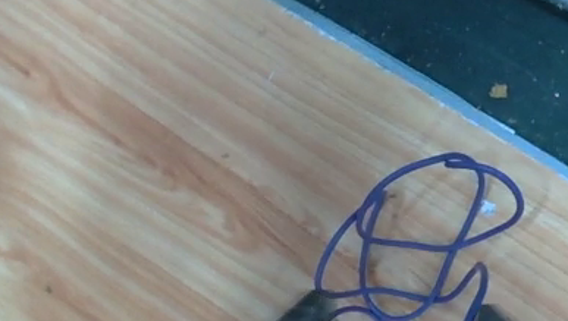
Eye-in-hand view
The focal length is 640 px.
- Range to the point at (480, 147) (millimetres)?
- 176 millimetres.
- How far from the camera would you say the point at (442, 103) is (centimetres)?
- The depth is 18.1 centimetres.
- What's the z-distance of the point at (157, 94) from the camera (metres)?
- The depth is 0.237 metres.
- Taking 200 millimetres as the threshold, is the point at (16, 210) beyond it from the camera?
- Yes.
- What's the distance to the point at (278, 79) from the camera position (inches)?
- That's 8.3 inches.
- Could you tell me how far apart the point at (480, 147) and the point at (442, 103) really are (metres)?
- Straight line: 0.017 metres.
